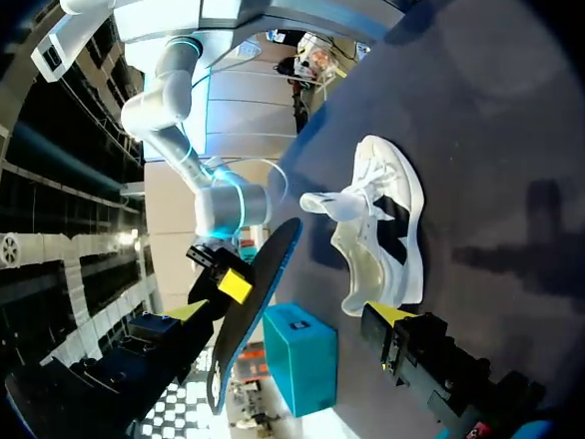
| camera depth of the surface at (292,215) | 0.8 m |
| camera depth of the surface at (263,68) | 2.4 m |
| camera depth of the surface at (154,157) | 1.8 m |
